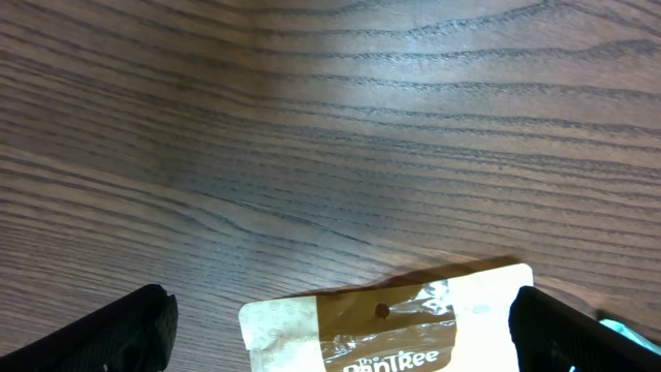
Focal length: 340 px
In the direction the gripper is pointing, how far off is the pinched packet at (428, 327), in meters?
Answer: 0.052 meters
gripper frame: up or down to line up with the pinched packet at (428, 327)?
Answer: down
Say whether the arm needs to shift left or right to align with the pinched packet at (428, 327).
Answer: right
